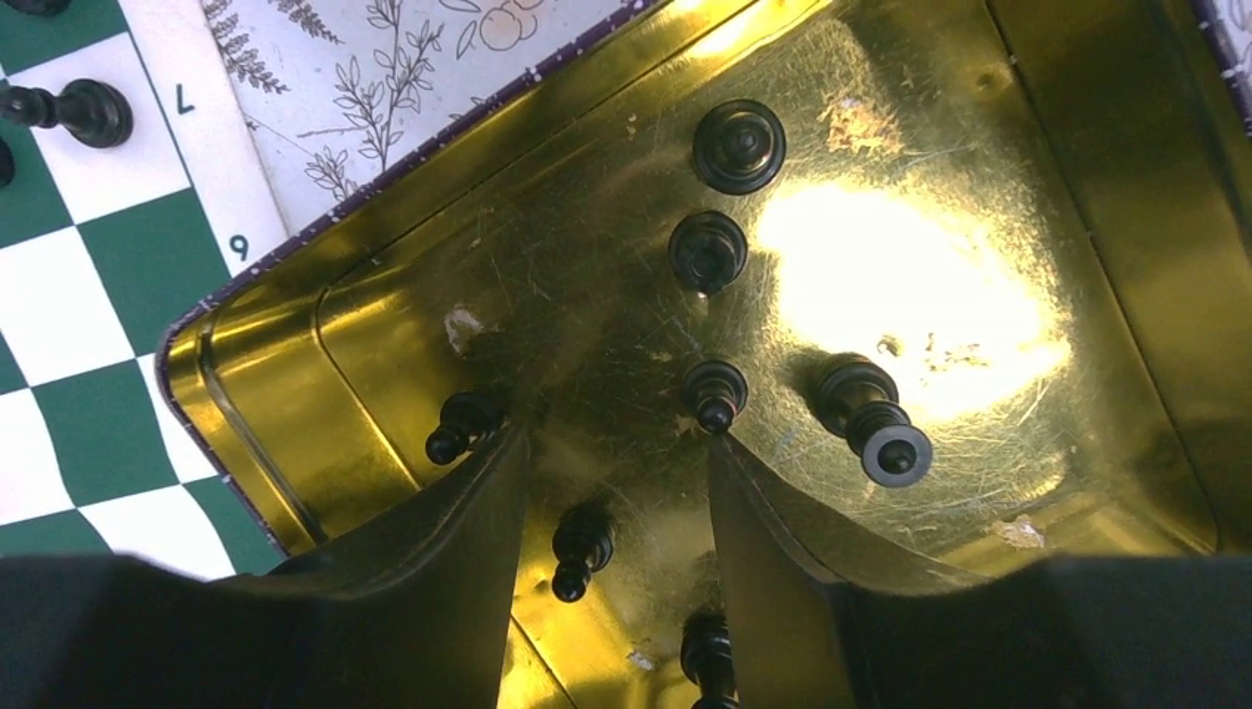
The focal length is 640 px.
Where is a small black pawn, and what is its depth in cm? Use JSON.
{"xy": [585, 532], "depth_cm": 16.3}
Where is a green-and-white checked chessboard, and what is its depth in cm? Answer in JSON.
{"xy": [136, 220], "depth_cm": 16.3}
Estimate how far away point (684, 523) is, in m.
0.17
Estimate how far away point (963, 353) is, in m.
0.14
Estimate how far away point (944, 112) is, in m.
0.13
